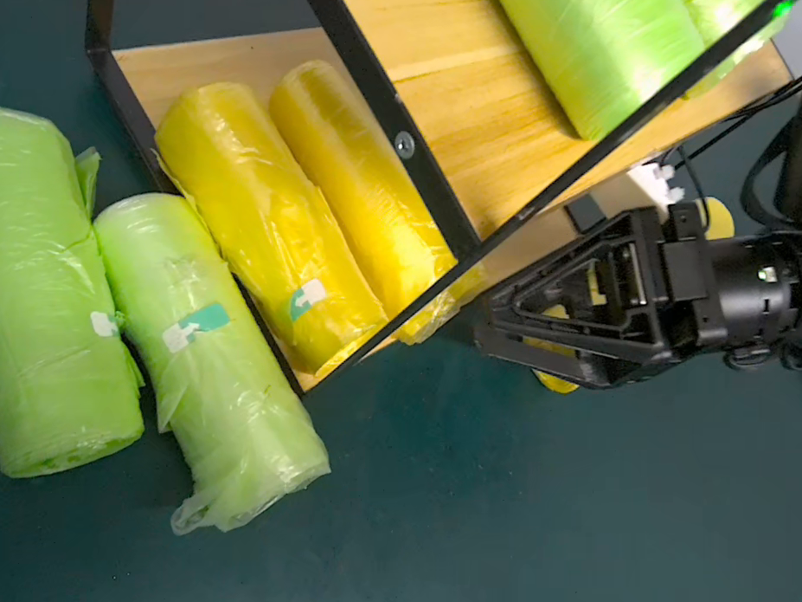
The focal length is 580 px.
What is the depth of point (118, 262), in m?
0.249
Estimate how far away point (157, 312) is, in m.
0.246
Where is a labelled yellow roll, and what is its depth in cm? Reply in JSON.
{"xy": [227, 158], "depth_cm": 26.3}
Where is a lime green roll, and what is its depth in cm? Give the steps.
Pixel: (232, 411)
Opposite edges: (174, 195), (256, 514)
Size in pixels = √((256 − 174)² + (514 − 195)²) = 329 px
Actual size ≈ 13.8 cm
Depth = focal length × actual size / size in pixels = 580 × 13.8 / 329 = 24.3 cm
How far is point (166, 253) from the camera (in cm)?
25.1
